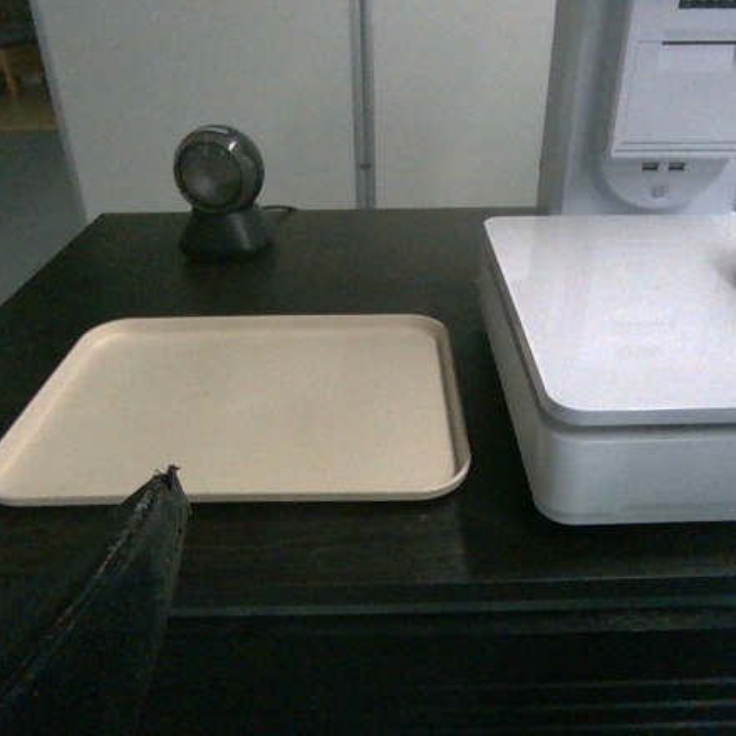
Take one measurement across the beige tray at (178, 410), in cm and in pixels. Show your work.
Actual size ≈ 30.1 cm
Edges: (23, 413), (458, 405)
Apparent size = √((458 − 23)² + (413 − 405)²) = 435 px
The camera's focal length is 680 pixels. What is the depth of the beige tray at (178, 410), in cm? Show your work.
Depth = focal length × actual size ÷ apparent size = 680 × 30.1 ÷ 435 = 47.1 cm
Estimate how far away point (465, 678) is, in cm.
37.3
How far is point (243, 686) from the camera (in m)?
0.368
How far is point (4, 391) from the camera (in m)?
0.506
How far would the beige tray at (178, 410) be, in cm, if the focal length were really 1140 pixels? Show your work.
Depth = focal length × actual size ÷ apparent size = 1140 × 30.1 ÷ 435 = 78.9 cm
